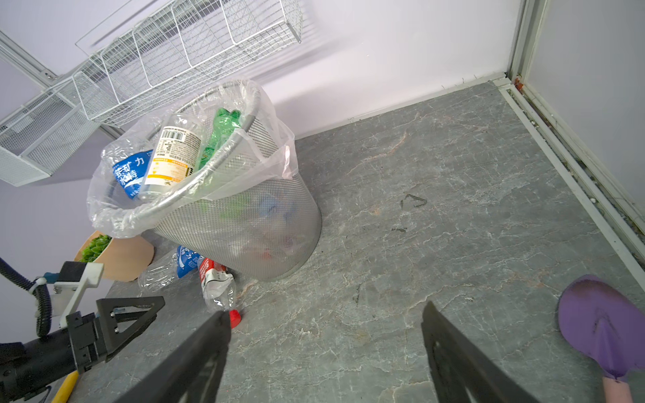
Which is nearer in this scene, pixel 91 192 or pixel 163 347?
pixel 91 192

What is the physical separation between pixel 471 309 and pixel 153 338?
0.636 meters

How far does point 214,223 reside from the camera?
0.297 meters

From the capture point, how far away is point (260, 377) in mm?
374

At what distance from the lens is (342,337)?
0.361 m

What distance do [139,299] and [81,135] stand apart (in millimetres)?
510

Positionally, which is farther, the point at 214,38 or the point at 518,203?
the point at 214,38

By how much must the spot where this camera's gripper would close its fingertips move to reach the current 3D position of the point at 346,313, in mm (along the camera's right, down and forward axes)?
(35, 137, 284)

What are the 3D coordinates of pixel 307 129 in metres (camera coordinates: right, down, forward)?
(-0.060, -0.197, 0.733)

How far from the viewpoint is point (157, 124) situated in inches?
15.97

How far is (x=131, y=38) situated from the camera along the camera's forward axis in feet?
1.824

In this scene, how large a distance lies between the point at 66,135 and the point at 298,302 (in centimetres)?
68.0

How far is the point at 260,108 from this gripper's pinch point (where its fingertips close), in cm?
27.2

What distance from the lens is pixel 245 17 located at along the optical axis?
0.523m

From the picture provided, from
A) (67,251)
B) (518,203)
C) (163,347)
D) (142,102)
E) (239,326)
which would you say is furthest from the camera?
(67,251)

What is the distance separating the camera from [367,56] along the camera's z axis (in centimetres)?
58.1

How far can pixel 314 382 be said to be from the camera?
342 millimetres

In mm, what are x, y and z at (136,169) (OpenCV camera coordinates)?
(-267, -33, 317)

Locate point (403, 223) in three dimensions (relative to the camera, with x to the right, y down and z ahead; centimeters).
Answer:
(14.7, 5.3, 43.0)

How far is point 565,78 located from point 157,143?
726 mm

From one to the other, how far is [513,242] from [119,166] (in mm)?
584

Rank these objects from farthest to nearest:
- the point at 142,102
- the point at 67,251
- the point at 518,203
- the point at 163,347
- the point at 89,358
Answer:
the point at 67,251 → the point at 142,102 → the point at 163,347 → the point at 518,203 → the point at 89,358

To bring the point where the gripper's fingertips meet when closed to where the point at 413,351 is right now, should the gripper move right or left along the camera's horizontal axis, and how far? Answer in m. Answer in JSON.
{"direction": "right", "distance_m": 0.124}

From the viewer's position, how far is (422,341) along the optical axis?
1.051ft

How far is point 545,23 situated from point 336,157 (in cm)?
50.3

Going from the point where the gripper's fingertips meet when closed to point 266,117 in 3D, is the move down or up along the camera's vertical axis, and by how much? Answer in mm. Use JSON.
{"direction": "up", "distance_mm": 149}
